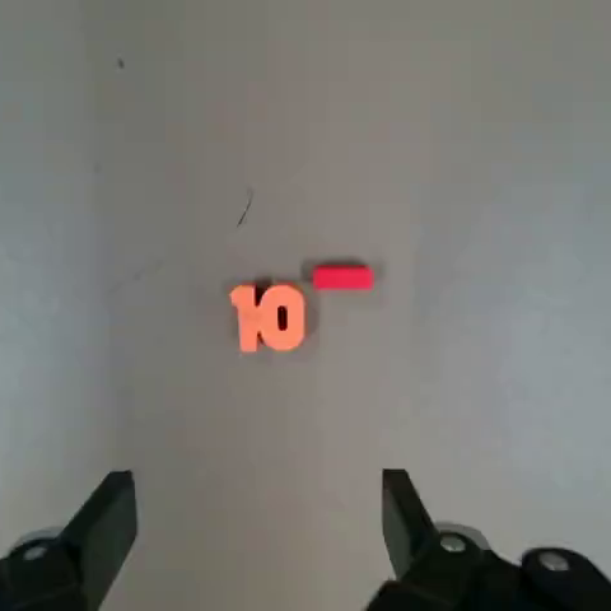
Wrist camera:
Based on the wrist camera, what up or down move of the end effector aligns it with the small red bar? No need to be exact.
I'd say 2 inches up.
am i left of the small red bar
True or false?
true
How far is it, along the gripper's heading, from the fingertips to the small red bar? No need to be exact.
About 5 inches.
